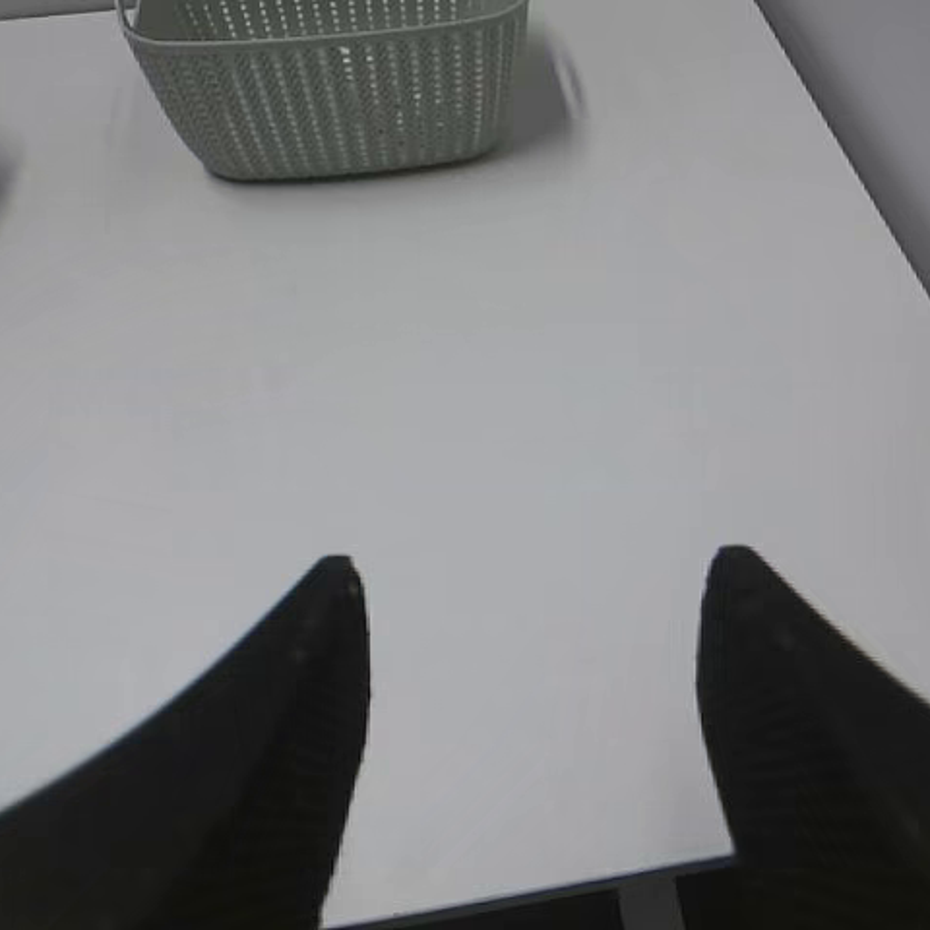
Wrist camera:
To line the gripper up with the basket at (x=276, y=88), it should move 12.3cm to the left and 3.1cm up.
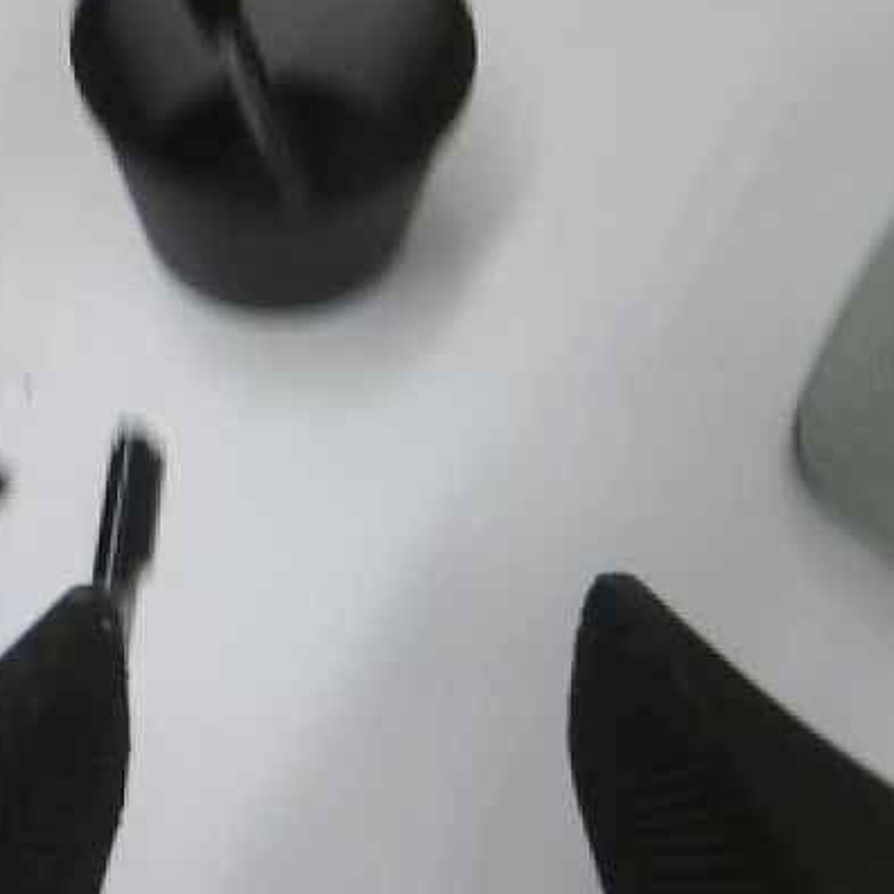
To line the gripper up with the pen holder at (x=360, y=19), it should move 0.5cm to the right and 5.2cm up.
